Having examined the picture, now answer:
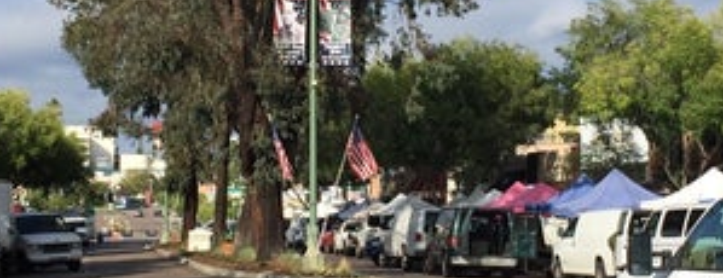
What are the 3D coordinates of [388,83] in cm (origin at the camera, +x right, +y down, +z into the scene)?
(126, -264, 6535)

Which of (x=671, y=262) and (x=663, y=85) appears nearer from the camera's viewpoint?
(x=671, y=262)

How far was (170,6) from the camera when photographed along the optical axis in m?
37.2

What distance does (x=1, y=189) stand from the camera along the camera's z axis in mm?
45432

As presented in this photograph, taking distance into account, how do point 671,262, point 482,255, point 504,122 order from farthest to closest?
1. point 504,122
2. point 482,255
3. point 671,262

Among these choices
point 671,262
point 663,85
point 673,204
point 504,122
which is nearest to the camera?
point 671,262

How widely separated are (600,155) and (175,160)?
57.4 ft

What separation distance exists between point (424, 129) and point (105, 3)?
2016cm

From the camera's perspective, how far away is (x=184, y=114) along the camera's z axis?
48.2 metres

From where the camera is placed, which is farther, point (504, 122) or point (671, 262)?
point (504, 122)

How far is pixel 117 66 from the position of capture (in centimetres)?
4253

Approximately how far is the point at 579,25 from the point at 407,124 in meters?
10.4

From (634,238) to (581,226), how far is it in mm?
22927

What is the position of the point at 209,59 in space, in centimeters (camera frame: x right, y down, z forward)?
(-422, -221, 3809)

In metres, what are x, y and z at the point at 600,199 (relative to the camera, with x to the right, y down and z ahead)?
(6.03, 1.52, 34.80)

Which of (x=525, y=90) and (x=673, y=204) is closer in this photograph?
(x=673, y=204)

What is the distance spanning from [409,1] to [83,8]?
16.3 metres

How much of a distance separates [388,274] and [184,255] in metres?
12.8

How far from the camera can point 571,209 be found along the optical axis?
35584mm

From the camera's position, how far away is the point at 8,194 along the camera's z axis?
1837 inches

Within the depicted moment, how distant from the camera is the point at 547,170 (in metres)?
70.4

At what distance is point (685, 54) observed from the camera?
155 ft

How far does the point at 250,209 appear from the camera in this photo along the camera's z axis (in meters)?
38.4
